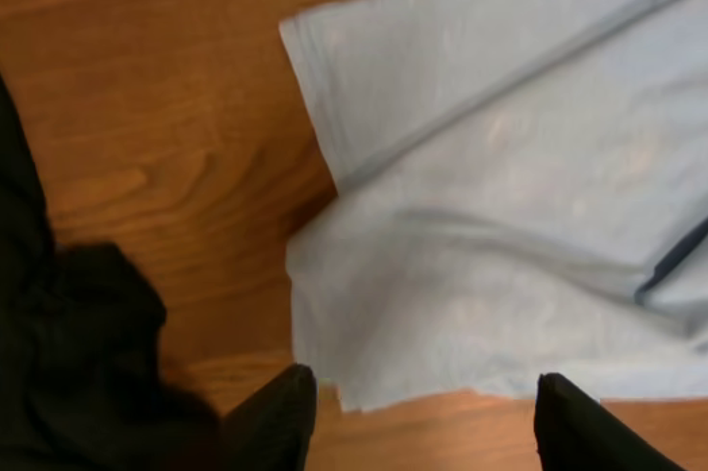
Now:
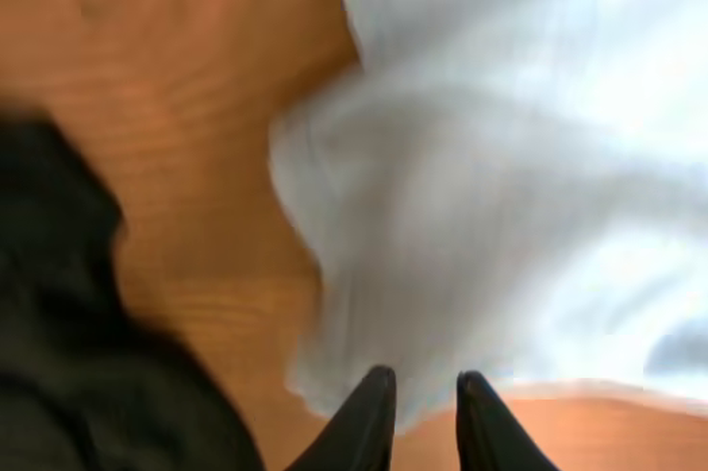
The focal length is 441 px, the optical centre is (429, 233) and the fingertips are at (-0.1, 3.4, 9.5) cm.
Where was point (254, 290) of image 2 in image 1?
[263, 354]
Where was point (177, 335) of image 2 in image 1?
[201, 395]
